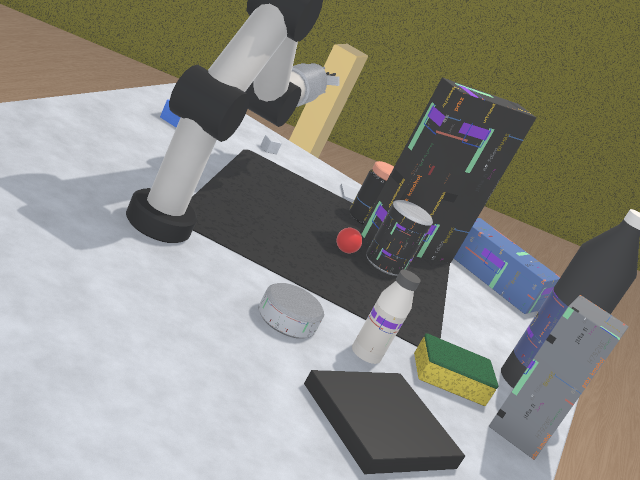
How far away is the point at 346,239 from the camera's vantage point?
145.3 cm

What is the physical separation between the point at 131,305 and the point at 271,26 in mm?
424

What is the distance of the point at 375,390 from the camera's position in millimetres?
1095

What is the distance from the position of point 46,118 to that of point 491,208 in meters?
3.95

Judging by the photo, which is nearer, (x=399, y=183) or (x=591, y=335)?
(x=591, y=335)

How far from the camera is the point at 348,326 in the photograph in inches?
49.64

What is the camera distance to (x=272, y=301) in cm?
115.5

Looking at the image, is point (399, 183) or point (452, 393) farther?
point (399, 183)

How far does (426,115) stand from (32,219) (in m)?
0.68

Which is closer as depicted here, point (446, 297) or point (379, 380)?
point (379, 380)

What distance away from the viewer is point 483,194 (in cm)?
158.9

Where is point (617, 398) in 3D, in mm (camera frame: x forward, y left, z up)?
(3563, -1200, -639)

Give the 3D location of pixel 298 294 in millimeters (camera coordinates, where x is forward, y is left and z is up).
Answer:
(1198, 29, -74)

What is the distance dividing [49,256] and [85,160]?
0.31 m

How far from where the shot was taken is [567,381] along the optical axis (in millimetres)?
1129

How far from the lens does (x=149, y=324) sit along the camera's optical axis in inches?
41.06

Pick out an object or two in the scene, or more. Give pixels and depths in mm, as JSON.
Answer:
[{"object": "sponge", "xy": [455, 369], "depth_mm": 1208}, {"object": "can", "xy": [291, 310], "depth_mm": 1151}]

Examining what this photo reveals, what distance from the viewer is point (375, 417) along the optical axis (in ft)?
3.42
